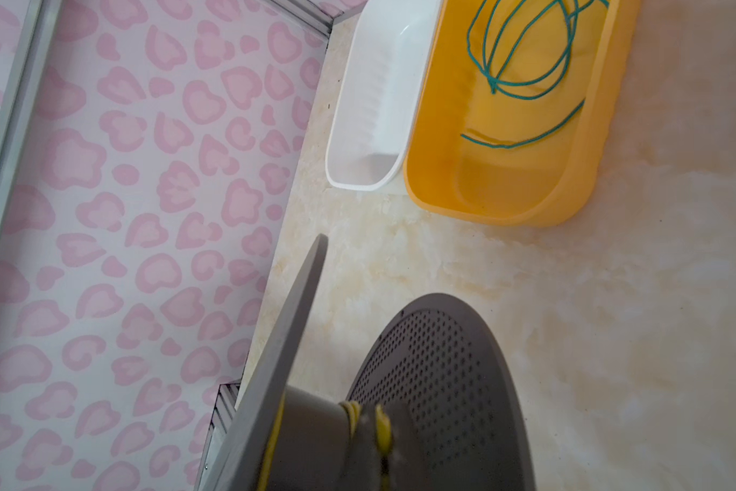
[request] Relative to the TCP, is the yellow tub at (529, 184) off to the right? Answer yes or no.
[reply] Yes
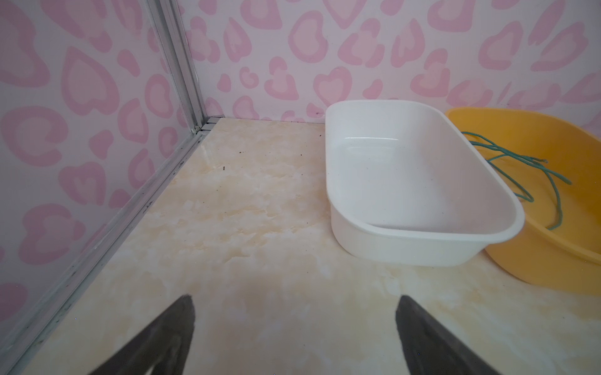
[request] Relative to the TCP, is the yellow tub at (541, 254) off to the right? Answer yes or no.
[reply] Yes
